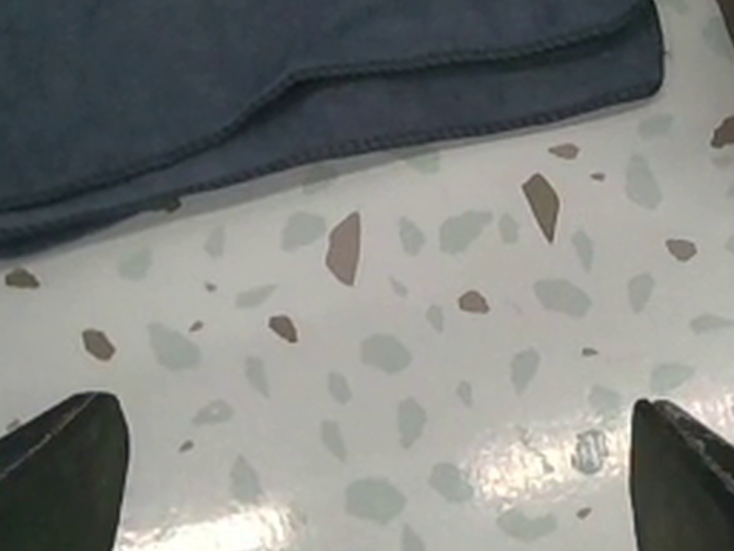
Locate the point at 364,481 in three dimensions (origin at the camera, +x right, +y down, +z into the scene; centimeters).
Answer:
(-0.1, 6.9, 38.1)

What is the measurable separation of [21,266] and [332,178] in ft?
0.383

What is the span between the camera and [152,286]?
0.405 meters

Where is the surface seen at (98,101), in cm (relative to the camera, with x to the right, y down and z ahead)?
(-9.8, -6.4, 41.3)

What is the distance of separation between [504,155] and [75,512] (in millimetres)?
306

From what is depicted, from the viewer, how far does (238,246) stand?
1.339ft

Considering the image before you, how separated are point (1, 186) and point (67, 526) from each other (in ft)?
0.982

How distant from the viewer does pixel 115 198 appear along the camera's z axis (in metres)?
0.403

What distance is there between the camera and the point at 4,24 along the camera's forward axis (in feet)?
1.400

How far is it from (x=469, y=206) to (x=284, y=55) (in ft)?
0.288

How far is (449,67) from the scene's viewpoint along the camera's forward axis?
1.353ft

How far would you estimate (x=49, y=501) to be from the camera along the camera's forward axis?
12.1cm

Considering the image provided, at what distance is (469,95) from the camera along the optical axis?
412 mm

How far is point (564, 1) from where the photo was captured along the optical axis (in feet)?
1.355

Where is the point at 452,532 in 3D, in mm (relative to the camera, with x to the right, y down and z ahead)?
(29, 86, 375)

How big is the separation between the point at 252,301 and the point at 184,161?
0.057 metres

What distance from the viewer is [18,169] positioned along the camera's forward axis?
40.6 cm

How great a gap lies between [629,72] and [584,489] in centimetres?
15.5
